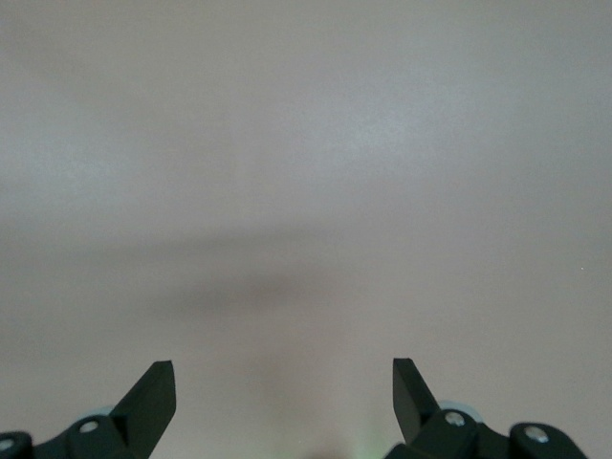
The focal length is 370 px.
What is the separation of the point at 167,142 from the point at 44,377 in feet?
1.625

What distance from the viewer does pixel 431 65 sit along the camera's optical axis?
607mm

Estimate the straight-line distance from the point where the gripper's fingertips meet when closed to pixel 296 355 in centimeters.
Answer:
54.1

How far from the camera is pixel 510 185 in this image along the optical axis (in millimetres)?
630

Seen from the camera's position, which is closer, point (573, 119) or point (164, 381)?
point (164, 381)

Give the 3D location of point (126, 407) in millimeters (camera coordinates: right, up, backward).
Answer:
(-59, -57, -119)

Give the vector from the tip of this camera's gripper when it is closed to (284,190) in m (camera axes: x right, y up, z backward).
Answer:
(-0.030, 0.129, -0.475)

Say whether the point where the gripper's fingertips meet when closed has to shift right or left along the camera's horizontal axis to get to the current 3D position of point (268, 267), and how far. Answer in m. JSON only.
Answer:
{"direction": "left", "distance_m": 0.060}

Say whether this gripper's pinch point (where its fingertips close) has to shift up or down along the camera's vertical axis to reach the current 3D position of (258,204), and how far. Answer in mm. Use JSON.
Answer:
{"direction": "up", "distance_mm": 106}

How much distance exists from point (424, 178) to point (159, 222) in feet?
1.527

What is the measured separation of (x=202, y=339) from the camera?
67.6 cm

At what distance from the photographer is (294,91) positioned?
2.033ft

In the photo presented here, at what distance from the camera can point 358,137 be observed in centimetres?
62.8

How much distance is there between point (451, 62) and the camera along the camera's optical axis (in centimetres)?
60.5

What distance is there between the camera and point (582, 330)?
658 millimetres

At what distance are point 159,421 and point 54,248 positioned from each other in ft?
2.134

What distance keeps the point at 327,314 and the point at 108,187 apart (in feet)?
1.456

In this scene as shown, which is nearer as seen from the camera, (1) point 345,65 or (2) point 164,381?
(2) point 164,381

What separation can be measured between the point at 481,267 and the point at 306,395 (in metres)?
0.395

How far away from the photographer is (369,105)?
620 millimetres

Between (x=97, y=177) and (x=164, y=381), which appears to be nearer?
(x=164, y=381)

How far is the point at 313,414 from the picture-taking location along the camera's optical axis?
0.692 meters

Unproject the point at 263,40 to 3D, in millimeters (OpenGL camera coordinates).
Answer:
(-75, 316, -610)

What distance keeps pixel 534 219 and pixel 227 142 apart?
54.5 centimetres

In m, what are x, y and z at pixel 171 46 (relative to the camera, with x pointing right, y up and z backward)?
(-0.227, 0.307, -0.610)
